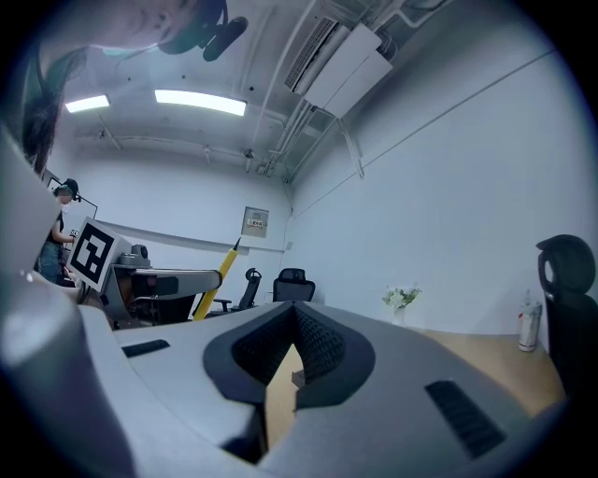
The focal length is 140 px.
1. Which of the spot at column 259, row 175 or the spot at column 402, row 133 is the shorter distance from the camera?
the spot at column 402, row 133
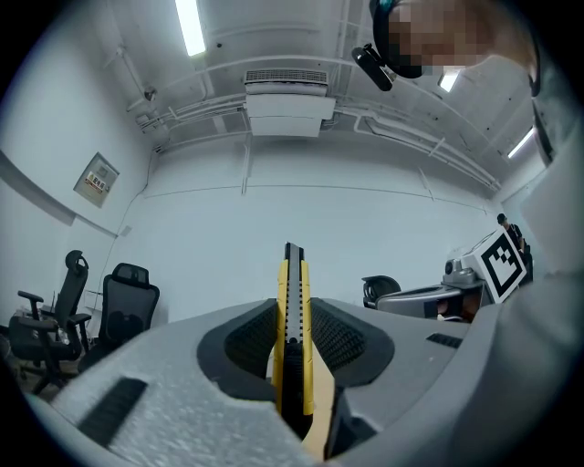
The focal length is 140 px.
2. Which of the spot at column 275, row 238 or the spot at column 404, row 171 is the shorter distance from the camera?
the spot at column 275, row 238
